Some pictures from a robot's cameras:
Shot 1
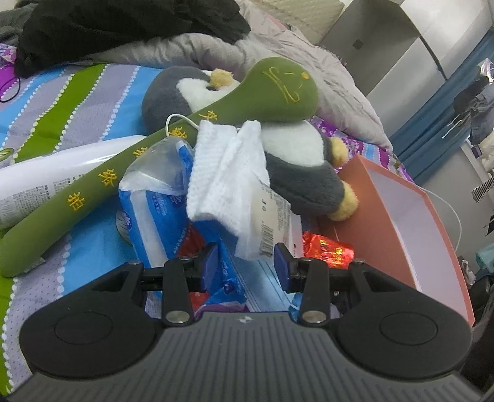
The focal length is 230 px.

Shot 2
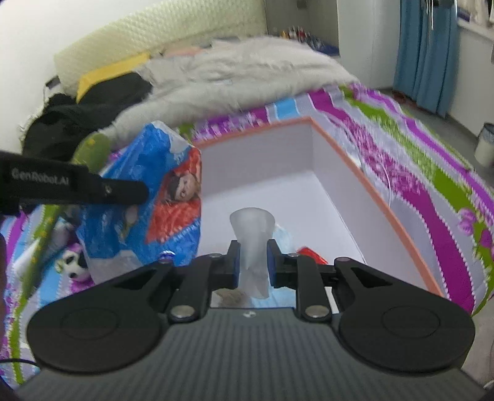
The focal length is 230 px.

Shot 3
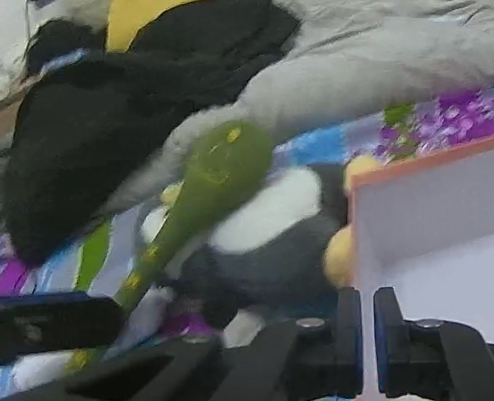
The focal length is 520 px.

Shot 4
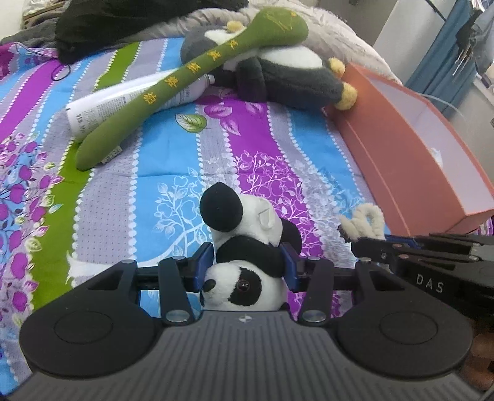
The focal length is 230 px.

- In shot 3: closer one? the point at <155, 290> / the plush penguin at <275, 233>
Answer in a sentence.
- Between the point at <155, 290> and the plush penguin at <275, 233>, the one that comes first in depth is the plush penguin at <275, 233>.
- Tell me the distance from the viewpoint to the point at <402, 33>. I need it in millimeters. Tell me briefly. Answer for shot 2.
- From the lens, the point at <402, 33> is about 1348mm away.
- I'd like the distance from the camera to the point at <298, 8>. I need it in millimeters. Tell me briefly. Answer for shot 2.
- The point at <298, 8> lies at roughly 1504mm from the camera.
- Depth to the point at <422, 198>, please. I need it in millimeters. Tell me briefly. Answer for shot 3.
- The point at <422, 198> sits 482mm from the camera.
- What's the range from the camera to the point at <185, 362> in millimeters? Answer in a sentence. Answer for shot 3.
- Along the camera's viewing axis, the point at <185, 362> is 85mm out.
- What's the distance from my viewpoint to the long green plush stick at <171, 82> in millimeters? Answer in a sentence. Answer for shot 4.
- The range from the camera to the long green plush stick at <171, 82> is 266mm.
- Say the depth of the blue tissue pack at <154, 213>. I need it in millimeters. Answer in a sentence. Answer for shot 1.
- The camera's distance to the blue tissue pack at <154, 213> comes out to 171mm.
